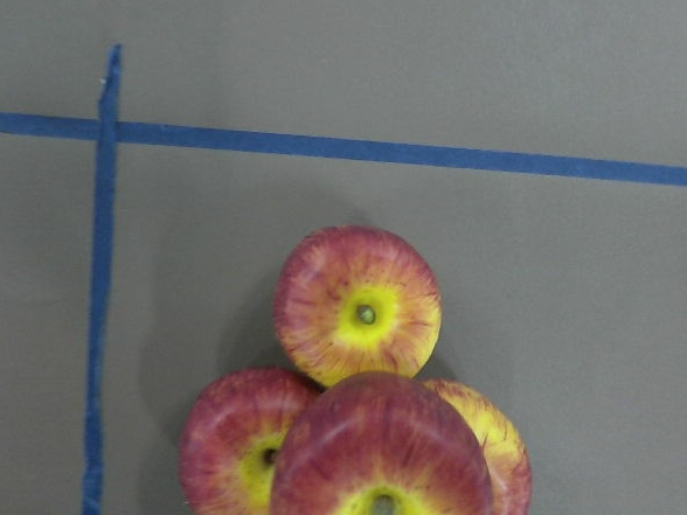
[request] Depth order question: does the point at (153,501) come after the point at (372,425) going away from the camera? Reply YES or NO.
[reply] YES
[request] Along the viewing direction, how far away is the point at (28,475)?
[reply] 25.6 cm
[request] What is the depth value of the point at (528,236)?
[reply] 27.2 cm
[request] Which one is more in the foreground, the point at (389,310) or the point at (560,13)?
[reply] The point at (389,310)
[request] How far is the point at (560,13) away from the point at (528,236)?
[reply] 11.1 cm
[request] camera to the point at (200,160) distance pls
[reply] 25.8 cm
